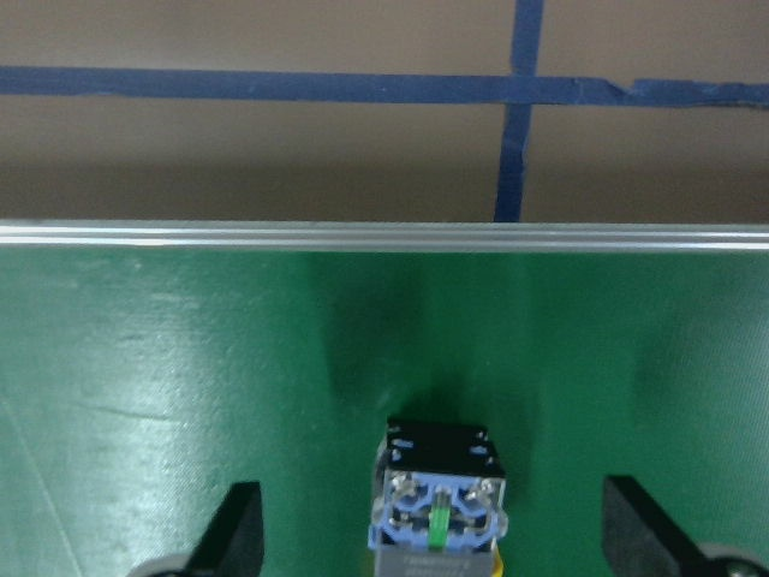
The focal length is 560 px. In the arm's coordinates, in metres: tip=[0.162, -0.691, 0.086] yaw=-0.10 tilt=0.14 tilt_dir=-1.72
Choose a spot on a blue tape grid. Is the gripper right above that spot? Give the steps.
Blue tape grid: at (519, 90)
Where the gripper would land: (428, 489)
Error right in the image ≈ 0.040 m
Error up in the image ≈ 0.115 m
Image right, in the arm's axes = (cos(yaw), sin(yaw)) = (cos(-0.10), sin(-0.10)) = (0.995, -0.100)
Image up, in the arm's axes = (-sin(yaw), cos(yaw)) = (0.100, 0.995)
Move = error right · image right + error up · image up = 0.040 · (0.995, -0.100) + 0.115 · (0.100, 0.995) = (0.051, 0.110) m
Goal = tip + move = (0.162, -0.691) + (0.051, 0.110) = (0.213, -0.581) m
Distance to move = √(0.051² + 0.110²) = 0.121 m
Lined up (within 0.02 m)? 0.121 ≥ 0.02, so no
